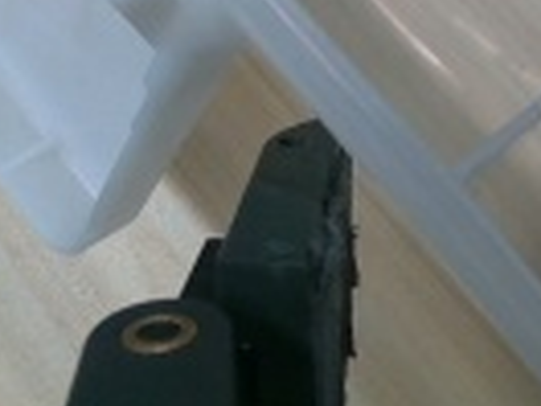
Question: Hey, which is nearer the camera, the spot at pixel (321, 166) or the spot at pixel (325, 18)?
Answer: The spot at pixel (321, 166).

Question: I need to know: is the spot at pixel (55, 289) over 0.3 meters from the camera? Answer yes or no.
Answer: No.

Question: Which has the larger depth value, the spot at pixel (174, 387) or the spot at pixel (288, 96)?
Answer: The spot at pixel (288, 96).

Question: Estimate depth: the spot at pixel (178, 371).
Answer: ~0.070 meters.

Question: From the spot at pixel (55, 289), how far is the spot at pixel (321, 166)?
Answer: ~0.100 meters.

